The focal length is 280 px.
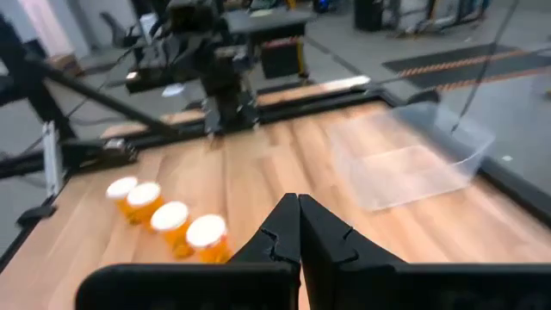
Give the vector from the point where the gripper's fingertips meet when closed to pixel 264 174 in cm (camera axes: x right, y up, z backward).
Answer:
(-2.7, -1.4, -39.8)

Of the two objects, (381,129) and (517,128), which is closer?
(381,129)

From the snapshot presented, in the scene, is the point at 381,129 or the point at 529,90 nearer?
the point at 381,129

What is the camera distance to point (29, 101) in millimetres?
546

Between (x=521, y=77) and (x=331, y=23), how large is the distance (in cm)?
346.1

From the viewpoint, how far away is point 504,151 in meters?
1.735

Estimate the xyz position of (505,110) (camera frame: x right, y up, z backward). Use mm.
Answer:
(1767, 350, -2100)

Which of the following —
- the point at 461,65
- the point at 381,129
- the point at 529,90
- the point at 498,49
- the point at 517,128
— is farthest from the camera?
the point at 498,49

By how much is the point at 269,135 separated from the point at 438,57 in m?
3.389

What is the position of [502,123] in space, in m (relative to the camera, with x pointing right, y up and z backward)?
(1.636, 0.237, -1.975)

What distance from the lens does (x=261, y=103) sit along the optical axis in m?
0.729

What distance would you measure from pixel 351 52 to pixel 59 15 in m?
4.836

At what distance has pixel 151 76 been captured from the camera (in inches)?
17.34

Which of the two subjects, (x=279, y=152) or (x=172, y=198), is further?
(x=279, y=152)

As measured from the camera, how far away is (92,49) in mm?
5116

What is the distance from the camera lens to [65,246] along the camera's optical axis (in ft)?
1.396

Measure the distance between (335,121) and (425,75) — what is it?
8.907 ft

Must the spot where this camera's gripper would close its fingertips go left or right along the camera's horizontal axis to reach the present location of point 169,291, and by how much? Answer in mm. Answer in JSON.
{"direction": "left", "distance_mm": 24}

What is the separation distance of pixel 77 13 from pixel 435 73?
5.655 m

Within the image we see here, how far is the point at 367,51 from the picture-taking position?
146.57 inches

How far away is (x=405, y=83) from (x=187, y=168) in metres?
2.737

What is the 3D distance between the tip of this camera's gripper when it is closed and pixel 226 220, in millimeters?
335

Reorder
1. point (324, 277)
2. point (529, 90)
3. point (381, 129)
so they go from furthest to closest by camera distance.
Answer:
point (529, 90) > point (381, 129) > point (324, 277)

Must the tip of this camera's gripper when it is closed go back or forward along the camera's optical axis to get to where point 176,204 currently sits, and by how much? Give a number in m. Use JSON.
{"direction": "forward", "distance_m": 0.260}

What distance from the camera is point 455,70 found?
110.92 inches

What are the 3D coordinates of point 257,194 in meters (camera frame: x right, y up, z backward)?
(-0.027, -0.062, -0.465)

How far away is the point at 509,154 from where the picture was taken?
170.7 centimetres
